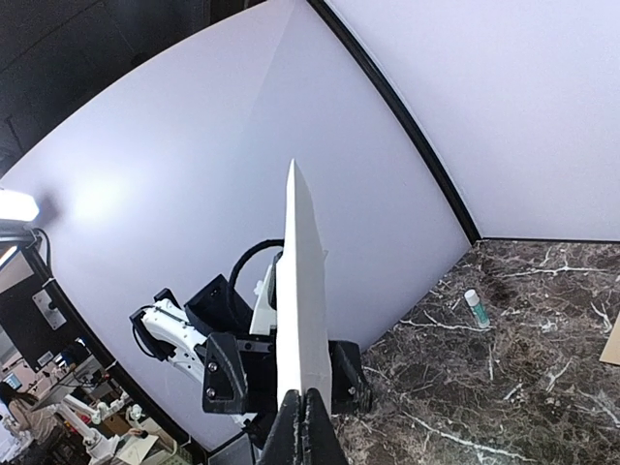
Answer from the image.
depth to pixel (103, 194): 685 millimeters
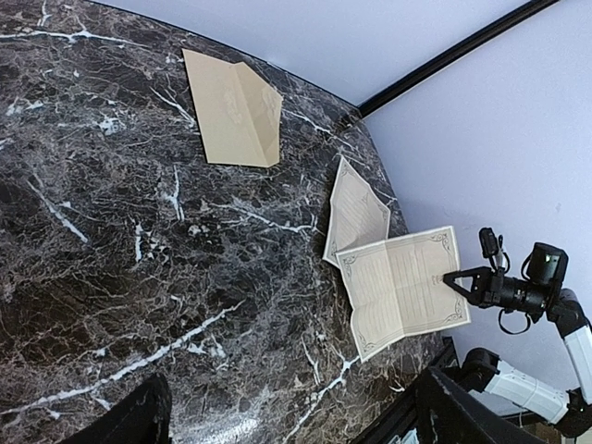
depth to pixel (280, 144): 529 millimeters
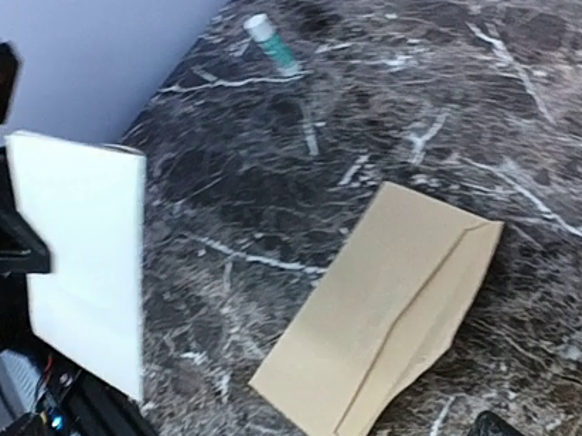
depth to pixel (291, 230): 470 millimeters
